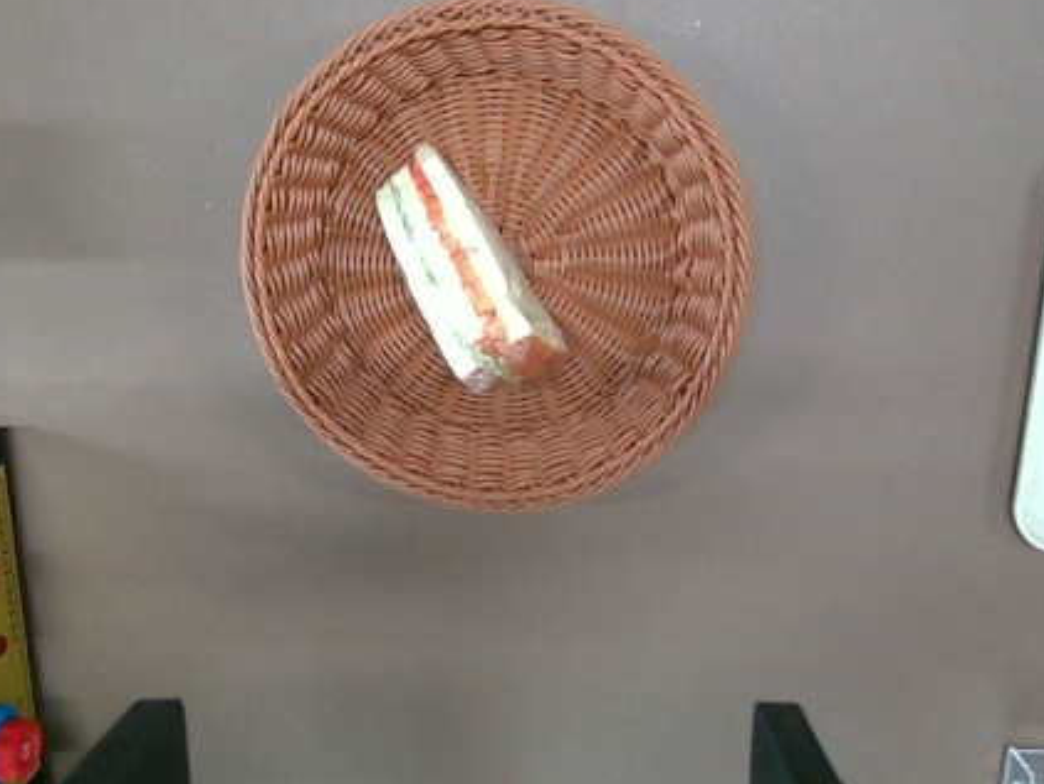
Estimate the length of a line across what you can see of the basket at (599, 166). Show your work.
Real size ≈ 29.2 cm
Opposite edges: (243, 252), (750, 252)
Size in the image = 750 - 243 = 507 px
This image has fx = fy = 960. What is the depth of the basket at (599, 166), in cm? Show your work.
Distance = focal length * real size / size in the image = 960 * 29.2 / 507 = 55.3 cm
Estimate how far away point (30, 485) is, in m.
0.651
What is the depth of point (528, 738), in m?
0.692
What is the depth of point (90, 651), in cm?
68.1
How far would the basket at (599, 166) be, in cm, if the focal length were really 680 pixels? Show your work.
Distance = focal length * real size / size in the image = 680 * 29.2 / 507 = 39.2 cm
